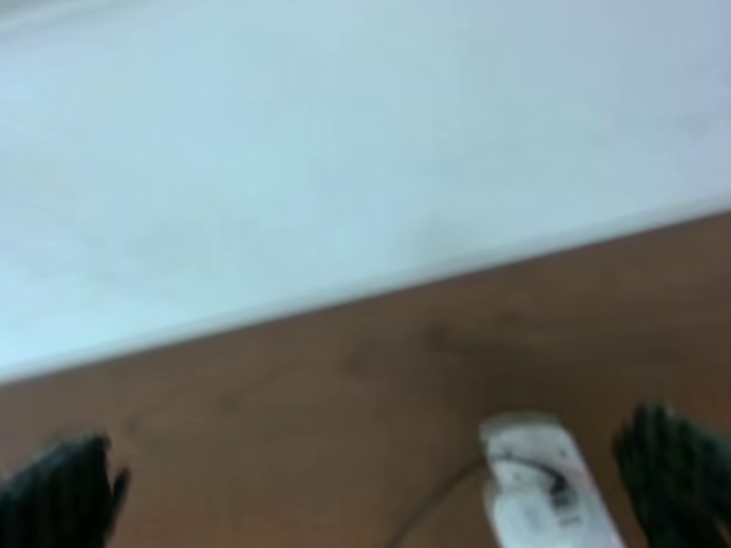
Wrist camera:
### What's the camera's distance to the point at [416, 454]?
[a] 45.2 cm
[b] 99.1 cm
[a]

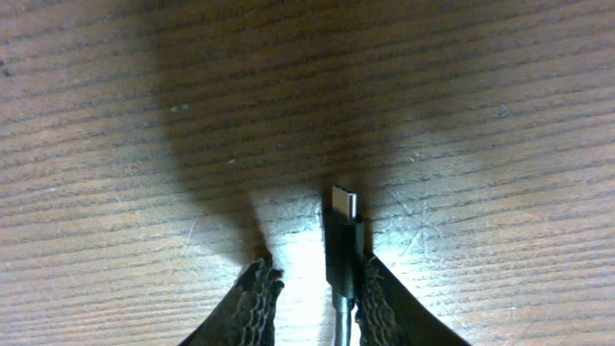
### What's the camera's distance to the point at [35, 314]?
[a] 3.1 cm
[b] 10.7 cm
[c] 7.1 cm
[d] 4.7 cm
[b]

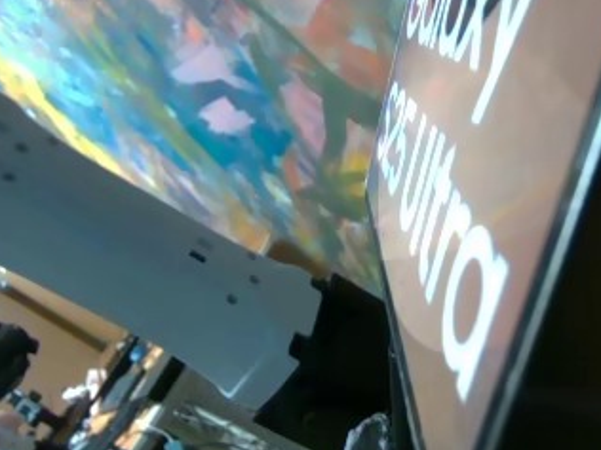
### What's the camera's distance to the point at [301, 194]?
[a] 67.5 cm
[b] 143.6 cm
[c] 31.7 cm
[b]

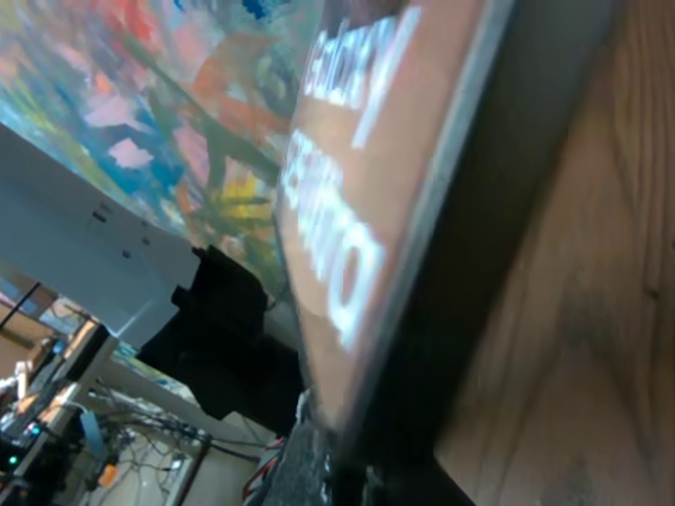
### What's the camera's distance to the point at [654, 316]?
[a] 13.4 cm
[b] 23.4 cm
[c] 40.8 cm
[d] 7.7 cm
[b]

